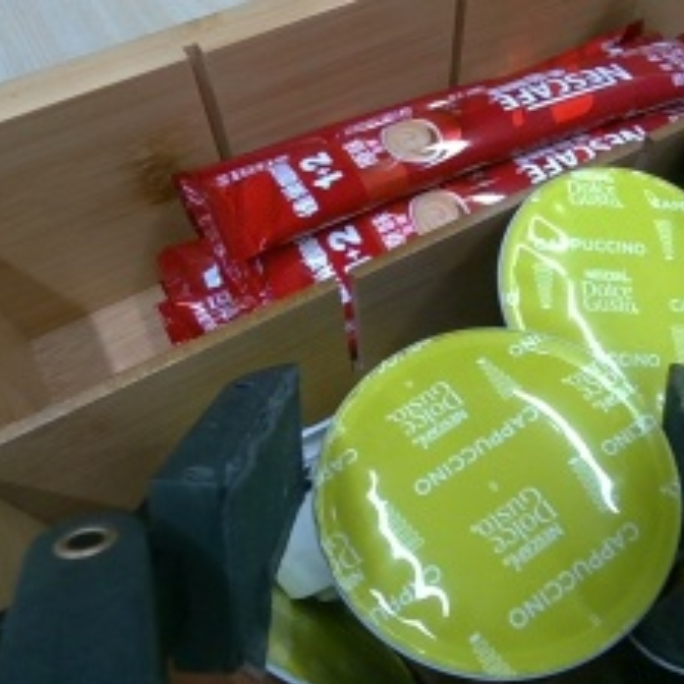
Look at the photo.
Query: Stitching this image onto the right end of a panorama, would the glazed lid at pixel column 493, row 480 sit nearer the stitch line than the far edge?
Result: no
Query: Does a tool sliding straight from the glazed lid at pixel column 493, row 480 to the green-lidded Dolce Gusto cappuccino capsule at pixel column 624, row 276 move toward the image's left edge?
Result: no
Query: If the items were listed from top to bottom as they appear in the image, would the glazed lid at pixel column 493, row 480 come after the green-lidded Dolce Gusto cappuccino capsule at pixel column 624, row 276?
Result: yes
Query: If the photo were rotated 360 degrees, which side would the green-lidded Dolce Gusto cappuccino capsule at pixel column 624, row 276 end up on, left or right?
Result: right
